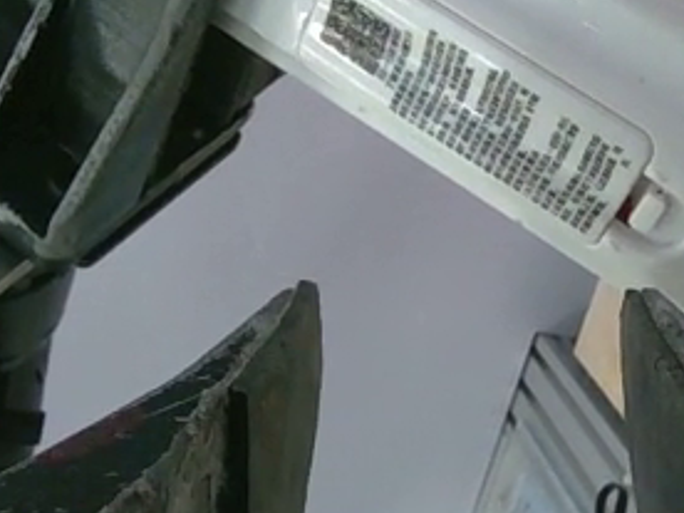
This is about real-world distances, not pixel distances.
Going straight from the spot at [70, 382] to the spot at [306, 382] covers 67.1 cm.
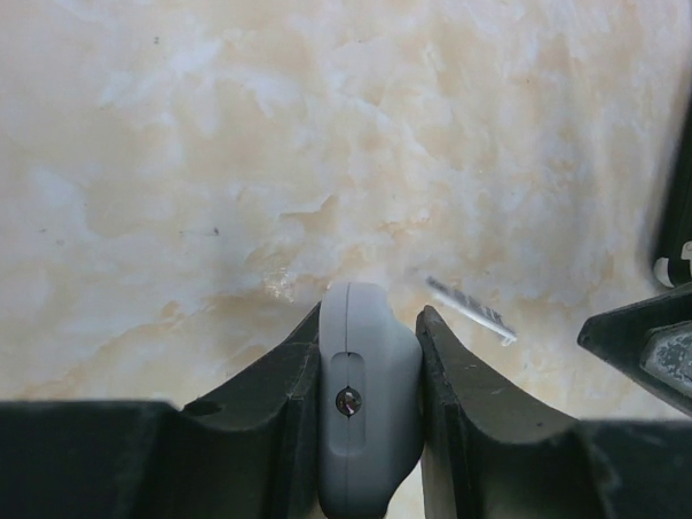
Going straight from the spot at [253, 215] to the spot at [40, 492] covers 17.3 cm.
